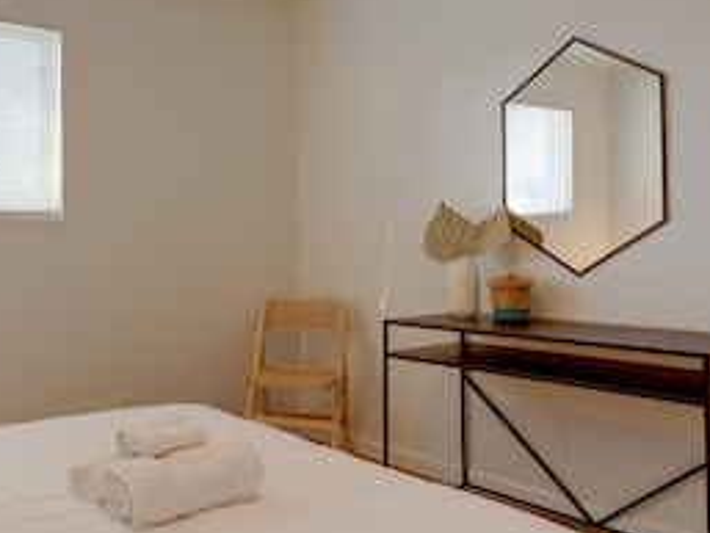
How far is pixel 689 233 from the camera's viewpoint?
9.77 feet

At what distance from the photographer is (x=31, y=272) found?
10.4 feet

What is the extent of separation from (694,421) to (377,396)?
1.48m

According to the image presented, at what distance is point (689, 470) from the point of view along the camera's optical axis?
2.99 m

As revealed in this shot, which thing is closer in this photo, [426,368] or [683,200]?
[683,200]

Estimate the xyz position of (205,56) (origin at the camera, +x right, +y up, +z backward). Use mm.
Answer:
(-770, 1080, -3816)

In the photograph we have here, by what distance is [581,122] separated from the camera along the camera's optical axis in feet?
10.5

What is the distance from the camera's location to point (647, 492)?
3098 mm

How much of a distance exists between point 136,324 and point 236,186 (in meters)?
0.91

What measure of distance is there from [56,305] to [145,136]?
92cm

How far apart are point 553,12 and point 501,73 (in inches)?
12.2

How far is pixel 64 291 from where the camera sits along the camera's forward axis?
10.8ft

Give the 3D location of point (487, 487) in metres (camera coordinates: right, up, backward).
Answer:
(0.51, -0.93, -3.56)

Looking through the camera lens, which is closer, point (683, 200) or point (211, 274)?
point (683, 200)

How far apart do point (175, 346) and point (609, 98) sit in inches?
85.5

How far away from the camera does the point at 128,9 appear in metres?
3.48

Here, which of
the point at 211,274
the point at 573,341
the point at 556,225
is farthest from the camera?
the point at 211,274

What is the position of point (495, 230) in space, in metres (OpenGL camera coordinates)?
(0.54, 0.16, -3.35)

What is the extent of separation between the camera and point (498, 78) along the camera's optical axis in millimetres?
3435

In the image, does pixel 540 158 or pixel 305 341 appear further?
pixel 305 341

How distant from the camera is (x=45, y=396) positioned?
10.6 feet

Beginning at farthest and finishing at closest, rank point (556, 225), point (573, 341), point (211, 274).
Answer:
point (211, 274)
point (556, 225)
point (573, 341)

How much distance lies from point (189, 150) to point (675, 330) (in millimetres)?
2193
